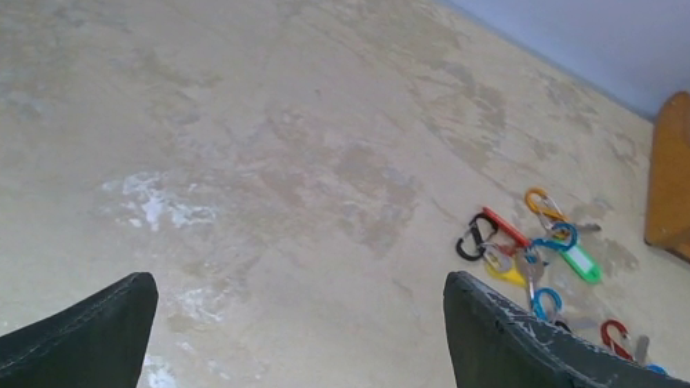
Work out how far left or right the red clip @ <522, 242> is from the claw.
Around 16.8 cm to the right.

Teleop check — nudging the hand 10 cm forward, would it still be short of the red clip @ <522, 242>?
yes

